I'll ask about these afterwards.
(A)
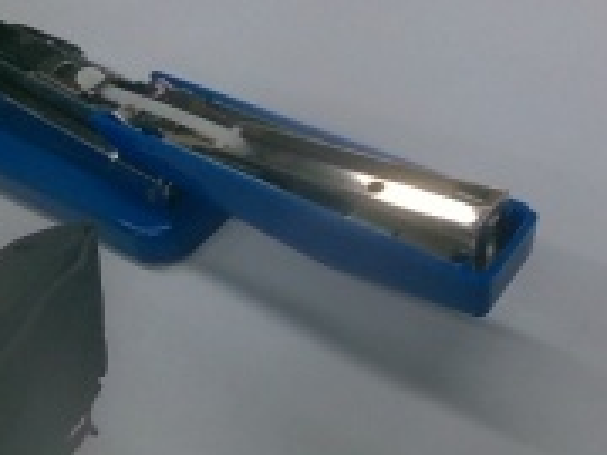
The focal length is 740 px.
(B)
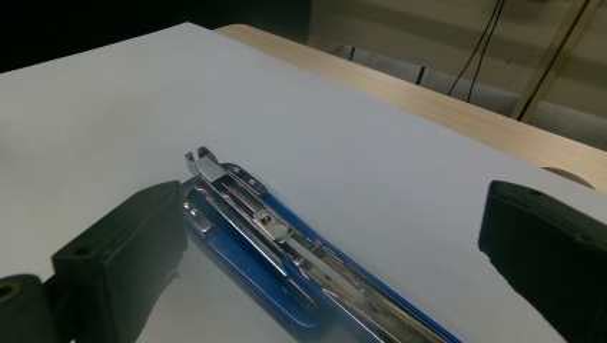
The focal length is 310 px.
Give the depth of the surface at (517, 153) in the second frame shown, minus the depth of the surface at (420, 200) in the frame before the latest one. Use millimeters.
151 mm.

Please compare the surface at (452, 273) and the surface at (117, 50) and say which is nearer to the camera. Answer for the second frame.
The surface at (452, 273).

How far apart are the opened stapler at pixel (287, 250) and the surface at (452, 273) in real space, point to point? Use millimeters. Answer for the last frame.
Around 102 mm.

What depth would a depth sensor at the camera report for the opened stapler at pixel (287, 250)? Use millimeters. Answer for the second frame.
Around 159 mm.

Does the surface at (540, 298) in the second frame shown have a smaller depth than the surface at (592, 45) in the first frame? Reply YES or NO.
YES.

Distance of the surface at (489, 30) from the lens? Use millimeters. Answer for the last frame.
Around 1135 mm.

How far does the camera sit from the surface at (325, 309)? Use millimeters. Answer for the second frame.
Around 154 mm.

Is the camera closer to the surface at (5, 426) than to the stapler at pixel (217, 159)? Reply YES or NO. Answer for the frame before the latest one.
YES.

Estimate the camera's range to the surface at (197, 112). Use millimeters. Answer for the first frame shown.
Around 188 mm.

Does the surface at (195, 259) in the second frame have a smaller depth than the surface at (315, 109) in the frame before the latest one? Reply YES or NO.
YES.

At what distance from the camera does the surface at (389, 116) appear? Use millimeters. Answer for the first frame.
Around 233 mm.

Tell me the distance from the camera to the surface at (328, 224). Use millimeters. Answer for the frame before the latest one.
Around 155 mm.

